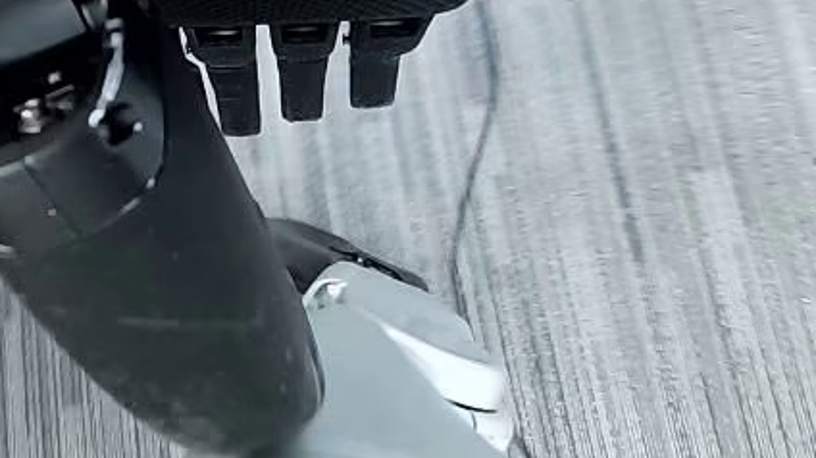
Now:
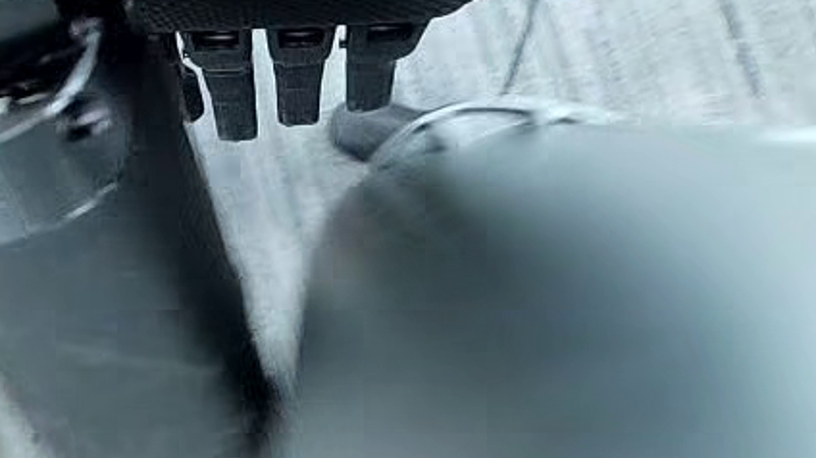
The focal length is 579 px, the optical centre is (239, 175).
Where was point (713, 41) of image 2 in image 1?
[606, 201]
